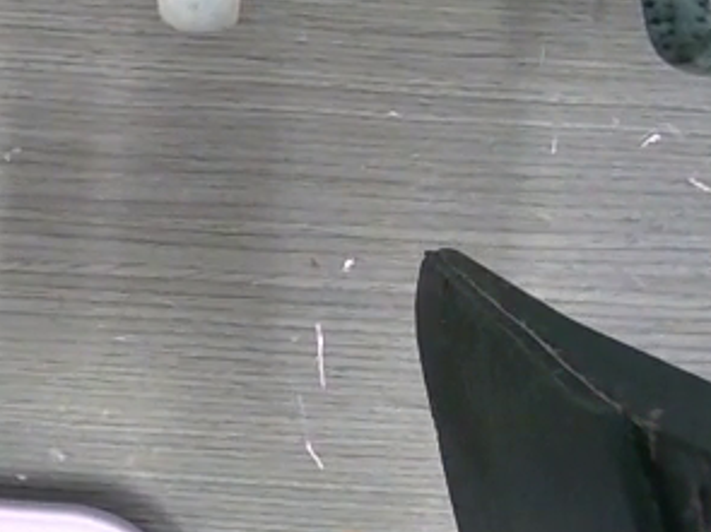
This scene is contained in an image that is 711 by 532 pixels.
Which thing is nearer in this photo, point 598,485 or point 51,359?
point 598,485

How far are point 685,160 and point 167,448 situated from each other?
156mm

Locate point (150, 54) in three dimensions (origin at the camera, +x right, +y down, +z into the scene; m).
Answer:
(-0.054, -0.056, 0.242)

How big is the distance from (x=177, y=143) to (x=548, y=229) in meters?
0.100

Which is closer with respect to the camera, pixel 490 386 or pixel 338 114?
pixel 490 386

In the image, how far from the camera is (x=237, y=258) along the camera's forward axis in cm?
25.0

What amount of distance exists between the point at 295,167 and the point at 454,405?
0.417 ft

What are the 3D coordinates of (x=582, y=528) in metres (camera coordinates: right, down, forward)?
(0.020, 0.024, 0.094)

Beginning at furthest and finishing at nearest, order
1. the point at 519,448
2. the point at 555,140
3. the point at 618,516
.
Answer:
the point at 555,140, the point at 519,448, the point at 618,516

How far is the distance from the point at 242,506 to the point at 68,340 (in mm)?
63

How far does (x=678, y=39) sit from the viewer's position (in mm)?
209

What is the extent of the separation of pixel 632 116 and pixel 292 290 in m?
0.101

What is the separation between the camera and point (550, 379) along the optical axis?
0.100m

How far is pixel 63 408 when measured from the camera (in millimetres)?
247

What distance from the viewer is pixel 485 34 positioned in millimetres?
254

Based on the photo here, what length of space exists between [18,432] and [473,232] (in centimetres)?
13.1

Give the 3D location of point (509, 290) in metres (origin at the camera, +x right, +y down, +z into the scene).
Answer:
(0.019, 0.003, 0.128)

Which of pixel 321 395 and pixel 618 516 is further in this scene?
pixel 321 395

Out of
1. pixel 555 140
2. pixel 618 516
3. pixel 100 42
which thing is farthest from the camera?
pixel 555 140

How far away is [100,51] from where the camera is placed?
0.240m

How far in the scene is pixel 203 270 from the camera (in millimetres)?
249

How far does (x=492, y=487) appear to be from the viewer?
0.392 ft

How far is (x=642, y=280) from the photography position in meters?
0.266
